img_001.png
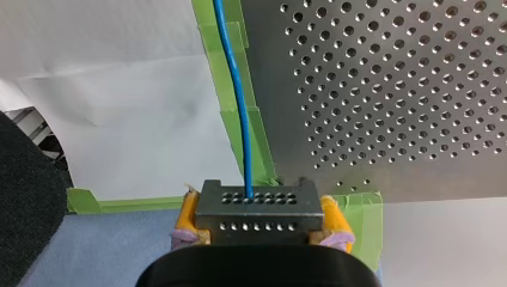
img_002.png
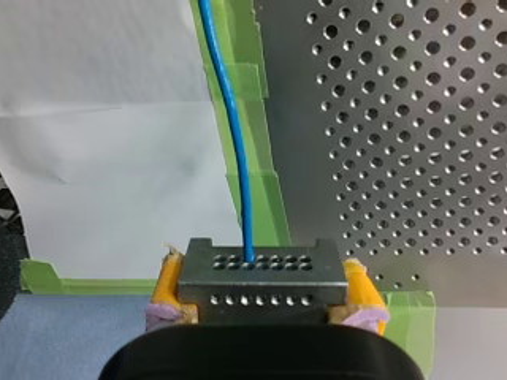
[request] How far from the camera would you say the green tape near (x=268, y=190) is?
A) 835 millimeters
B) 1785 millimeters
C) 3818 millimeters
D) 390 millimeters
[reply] D) 390 millimeters
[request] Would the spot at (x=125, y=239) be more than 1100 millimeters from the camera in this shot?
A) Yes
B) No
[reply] B) No
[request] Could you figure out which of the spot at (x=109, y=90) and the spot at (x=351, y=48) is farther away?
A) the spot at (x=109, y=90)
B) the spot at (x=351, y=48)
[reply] A) the spot at (x=109, y=90)
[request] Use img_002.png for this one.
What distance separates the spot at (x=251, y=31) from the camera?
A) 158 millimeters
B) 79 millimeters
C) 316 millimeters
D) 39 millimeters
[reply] C) 316 millimeters
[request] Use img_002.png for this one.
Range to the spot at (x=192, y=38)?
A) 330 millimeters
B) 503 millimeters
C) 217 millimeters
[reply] A) 330 millimeters
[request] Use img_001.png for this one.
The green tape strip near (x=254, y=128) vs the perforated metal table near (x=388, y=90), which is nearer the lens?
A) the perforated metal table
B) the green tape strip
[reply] A) the perforated metal table
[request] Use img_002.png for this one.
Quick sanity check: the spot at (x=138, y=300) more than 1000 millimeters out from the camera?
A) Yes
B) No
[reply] B) No
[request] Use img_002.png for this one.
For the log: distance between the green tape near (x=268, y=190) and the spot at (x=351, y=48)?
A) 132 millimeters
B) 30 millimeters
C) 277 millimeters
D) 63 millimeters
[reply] A) 132 millimeters
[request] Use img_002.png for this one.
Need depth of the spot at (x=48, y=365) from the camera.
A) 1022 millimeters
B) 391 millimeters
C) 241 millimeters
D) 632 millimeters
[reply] D) 632 millimeters
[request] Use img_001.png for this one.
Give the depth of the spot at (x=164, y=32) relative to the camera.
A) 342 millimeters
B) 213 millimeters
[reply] A) 342 millimeters
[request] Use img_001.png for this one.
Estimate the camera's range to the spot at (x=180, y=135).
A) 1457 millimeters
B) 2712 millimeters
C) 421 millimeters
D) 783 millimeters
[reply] C) 421 millimeters
